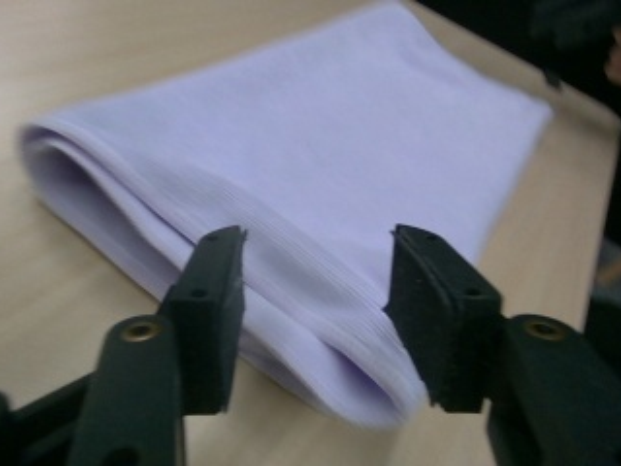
Say the depth of point x=191, y=338. Tell me briefly.
Answer: Estimated at 71 mm.
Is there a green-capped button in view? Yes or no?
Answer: no
Please estimate how far the cloth @ x=303, y=183 lies from point x=280, y=197. Tell me briefly. It may not be in the frame, in which case answer "absent".
Answer: Approximately 21 mm.
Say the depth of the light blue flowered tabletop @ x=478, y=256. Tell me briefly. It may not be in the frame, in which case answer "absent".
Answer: absent
From the viewpoint of this shot, is point x=68, y=358 under 90 mm away? Yes or no?
Answer: no
